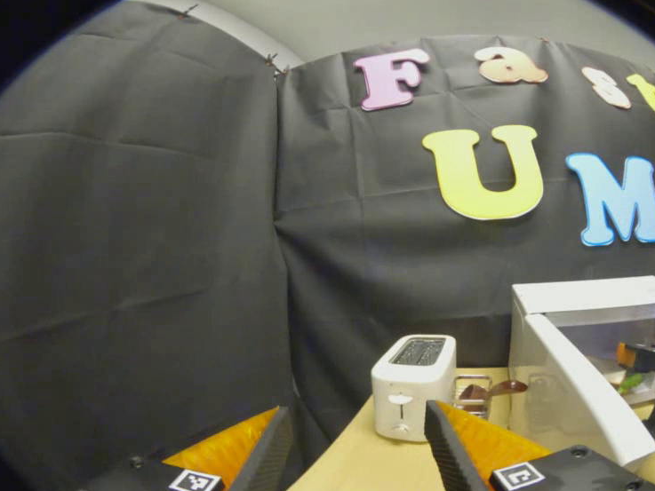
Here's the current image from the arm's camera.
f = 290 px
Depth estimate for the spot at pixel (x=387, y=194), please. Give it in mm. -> It's about 849 millimeters away.
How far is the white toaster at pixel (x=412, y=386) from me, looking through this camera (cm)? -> 41.0 centimeters, roughly.
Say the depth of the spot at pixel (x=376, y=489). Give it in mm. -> 280 millimeters from the camera.
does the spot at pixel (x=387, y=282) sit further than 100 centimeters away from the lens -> No
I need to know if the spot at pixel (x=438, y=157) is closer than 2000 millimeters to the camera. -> Yes
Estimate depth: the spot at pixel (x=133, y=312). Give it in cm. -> Depth: 51.4 centimeters.
